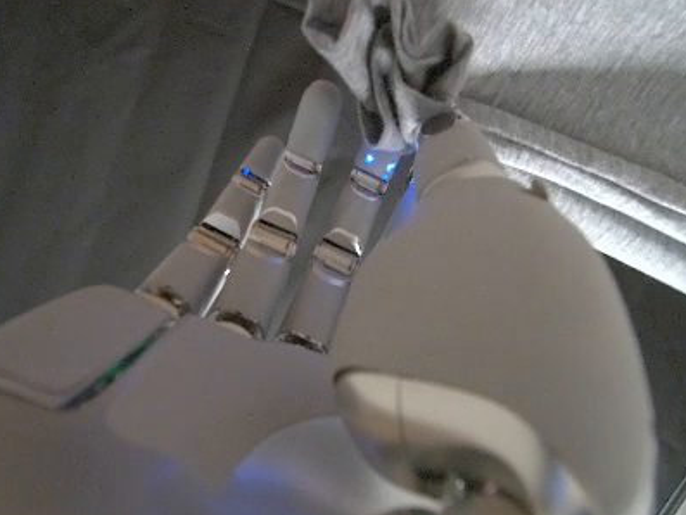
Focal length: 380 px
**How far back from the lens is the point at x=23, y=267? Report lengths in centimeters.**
50.5

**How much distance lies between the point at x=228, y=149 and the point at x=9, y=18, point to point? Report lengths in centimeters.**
27.5

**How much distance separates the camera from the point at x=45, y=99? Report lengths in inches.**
17.8

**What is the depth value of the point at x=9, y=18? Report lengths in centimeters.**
42.2

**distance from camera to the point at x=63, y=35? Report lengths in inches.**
17.2

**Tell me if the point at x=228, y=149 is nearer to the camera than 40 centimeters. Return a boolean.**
False

